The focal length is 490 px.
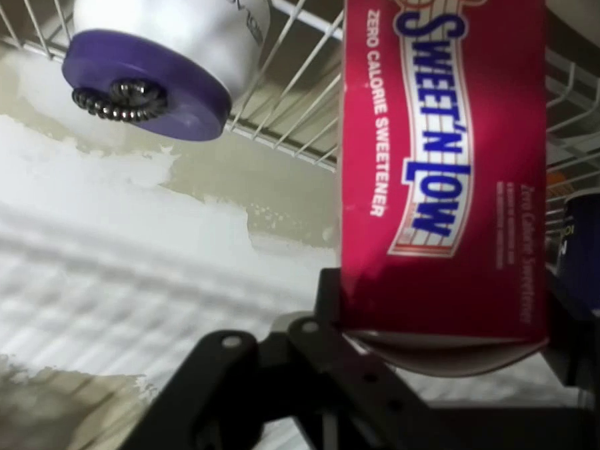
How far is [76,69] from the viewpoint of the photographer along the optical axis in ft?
0.87

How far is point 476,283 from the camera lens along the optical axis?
0.14 meters

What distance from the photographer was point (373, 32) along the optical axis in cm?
15.1

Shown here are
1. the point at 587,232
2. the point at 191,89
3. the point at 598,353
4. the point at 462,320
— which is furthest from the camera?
the point at 587,232

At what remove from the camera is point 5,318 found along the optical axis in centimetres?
47.4

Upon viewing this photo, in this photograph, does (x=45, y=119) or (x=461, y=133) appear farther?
(x=45, y=119)

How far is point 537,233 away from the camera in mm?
138

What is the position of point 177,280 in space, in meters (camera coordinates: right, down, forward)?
(-0.126, 0.058, 0.523)

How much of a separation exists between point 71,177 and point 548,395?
0.65 m

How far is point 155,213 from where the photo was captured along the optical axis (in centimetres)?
52.5

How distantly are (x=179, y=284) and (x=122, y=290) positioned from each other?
0.05 meters

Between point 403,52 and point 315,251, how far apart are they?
0.43 meters

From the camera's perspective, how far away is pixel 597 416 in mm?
77

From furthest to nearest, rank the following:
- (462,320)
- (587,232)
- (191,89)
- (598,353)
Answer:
(587,232) → (191,89) → (462,320) → (598,353)

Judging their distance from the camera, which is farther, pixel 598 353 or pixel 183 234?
pixel 183 234

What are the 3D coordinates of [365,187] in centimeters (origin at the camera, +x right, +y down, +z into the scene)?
(1.9, -1.1, 14.2)

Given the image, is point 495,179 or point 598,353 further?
point 495,179

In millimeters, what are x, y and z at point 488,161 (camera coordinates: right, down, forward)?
(56, -19, 141)

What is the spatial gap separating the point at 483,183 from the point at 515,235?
0.02 meters

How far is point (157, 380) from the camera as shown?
0.51 m

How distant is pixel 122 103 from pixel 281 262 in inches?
12.28

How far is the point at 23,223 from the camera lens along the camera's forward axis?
489 mm

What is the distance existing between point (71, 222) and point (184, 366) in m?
0.44
